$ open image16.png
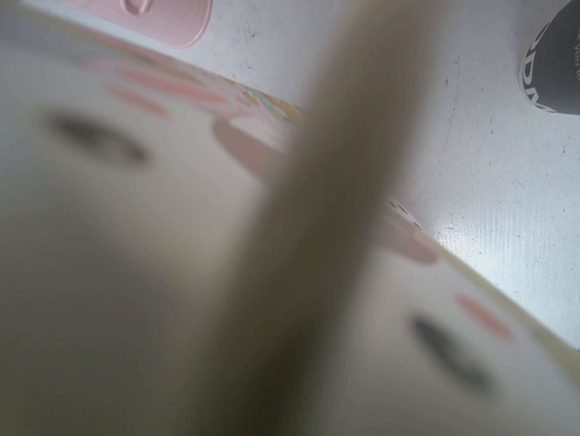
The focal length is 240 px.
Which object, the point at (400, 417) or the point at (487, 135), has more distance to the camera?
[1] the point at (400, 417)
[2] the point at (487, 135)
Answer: [2] the point at (487, 135)
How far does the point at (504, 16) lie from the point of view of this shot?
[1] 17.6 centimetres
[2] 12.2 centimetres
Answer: [1] 17.6 centimetres
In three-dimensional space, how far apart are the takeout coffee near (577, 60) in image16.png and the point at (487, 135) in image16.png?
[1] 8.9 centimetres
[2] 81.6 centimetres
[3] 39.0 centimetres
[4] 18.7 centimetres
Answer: [1] 8.9 centimetres
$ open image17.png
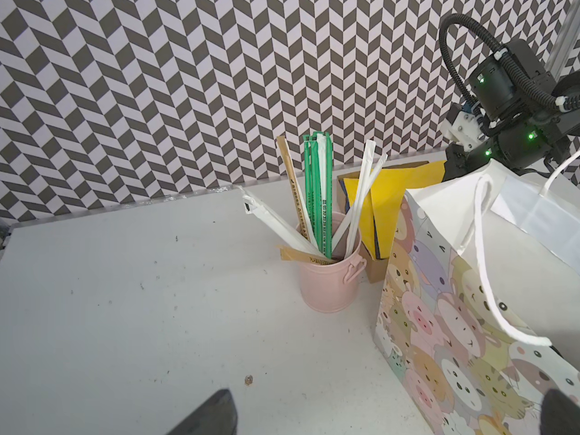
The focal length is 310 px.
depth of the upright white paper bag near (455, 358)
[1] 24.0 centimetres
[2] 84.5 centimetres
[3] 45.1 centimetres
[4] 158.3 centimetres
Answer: [1] 24.0 centimetres
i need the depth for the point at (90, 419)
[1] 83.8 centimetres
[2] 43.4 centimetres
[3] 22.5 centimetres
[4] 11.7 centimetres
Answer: [2] 43.4 centimetres
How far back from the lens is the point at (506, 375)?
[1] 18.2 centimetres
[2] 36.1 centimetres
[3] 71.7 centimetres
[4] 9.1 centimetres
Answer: [1] 18.2 centimetres
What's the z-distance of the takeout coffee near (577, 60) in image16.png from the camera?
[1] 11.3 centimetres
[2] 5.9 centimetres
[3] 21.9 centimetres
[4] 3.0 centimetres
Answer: [1] 11.3 centimetres
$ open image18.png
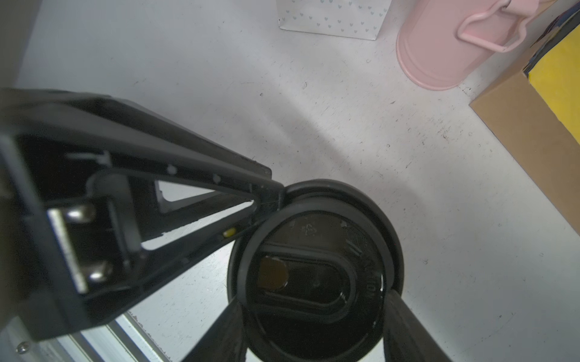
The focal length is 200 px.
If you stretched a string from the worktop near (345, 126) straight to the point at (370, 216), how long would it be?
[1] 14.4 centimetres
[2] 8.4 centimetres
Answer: [1] 14.4 centimetres
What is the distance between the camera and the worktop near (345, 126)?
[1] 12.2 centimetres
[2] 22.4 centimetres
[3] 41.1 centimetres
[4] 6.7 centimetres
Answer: [2] 22.4 centimetres
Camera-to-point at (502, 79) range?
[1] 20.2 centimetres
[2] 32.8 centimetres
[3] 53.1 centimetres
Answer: [1] 20.2 centimetres
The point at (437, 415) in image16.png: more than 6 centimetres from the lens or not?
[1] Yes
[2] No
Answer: [2] No
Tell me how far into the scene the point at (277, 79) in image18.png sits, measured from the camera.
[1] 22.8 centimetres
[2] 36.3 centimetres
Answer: [1] 22.8 centimetres
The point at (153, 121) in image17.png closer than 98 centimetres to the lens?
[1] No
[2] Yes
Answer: [2] Yes
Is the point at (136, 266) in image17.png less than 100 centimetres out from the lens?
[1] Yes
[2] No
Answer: [1] Yes
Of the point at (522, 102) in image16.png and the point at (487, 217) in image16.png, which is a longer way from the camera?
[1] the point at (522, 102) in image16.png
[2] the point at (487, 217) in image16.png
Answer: [2] the point at (487, 217) in image16.png
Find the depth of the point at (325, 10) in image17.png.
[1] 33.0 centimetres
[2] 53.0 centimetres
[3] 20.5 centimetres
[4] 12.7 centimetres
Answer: [2] 53.0 centimetres
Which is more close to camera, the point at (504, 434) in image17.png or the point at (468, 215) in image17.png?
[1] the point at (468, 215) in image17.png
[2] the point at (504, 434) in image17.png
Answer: [2] the point at (504, 434) in image17.png
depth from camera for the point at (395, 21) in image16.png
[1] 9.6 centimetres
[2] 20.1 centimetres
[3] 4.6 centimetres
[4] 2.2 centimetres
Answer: [2] 20.1 centimetres
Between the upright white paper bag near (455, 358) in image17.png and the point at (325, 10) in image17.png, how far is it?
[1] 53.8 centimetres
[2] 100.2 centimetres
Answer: [1] 53.8 centimetres
